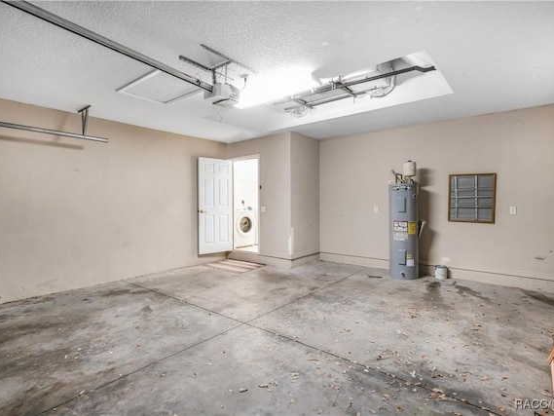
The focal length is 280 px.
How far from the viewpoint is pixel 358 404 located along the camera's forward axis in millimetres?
1731

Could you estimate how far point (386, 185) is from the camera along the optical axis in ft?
17.0

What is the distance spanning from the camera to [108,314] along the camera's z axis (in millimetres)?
3197

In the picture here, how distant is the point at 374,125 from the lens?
482 centimetres

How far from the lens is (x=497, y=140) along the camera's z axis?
4.19 meters

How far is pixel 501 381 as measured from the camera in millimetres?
1949

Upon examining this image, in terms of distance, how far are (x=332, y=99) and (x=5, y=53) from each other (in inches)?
143

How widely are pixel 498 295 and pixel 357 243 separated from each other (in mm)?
2300

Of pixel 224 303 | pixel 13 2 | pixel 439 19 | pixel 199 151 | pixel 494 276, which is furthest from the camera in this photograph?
pixel 199 151

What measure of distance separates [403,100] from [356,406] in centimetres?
354

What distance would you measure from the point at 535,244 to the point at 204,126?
537cm

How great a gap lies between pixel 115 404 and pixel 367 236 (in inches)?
182

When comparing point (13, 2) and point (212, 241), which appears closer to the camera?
point (13, 2)

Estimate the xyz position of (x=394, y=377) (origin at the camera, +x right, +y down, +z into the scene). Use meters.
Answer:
(0.84, 1.21, 2.00)

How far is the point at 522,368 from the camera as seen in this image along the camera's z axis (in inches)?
82.2

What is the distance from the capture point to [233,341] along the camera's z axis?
2537 millimetres

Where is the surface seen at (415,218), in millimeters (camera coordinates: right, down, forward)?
(2218, 172, 4492)

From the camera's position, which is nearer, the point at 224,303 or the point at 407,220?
the point at 224,303

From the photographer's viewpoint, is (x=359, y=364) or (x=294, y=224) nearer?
(x=359, y=364)

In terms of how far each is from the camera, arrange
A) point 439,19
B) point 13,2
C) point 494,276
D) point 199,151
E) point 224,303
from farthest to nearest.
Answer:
1. point 199,151
2. point 494,276
3. point 224,303
4. point 439,19
5. point 13,2

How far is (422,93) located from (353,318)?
292cm

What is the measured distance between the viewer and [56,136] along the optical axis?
13.2 ft

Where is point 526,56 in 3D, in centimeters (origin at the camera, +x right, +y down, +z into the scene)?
(229, -139, 258)
